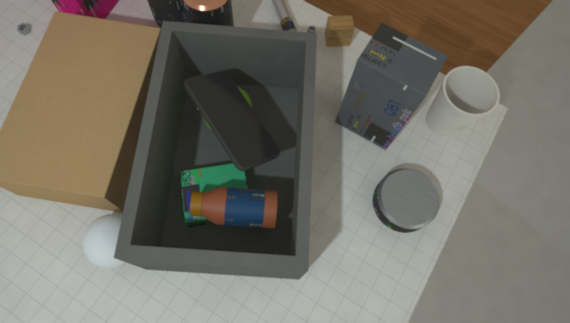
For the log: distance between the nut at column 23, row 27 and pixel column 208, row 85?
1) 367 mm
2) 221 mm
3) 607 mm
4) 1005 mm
1)
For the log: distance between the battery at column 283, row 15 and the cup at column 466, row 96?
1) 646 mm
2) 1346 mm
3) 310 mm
3)
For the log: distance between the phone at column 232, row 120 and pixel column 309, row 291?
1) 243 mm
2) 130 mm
1)
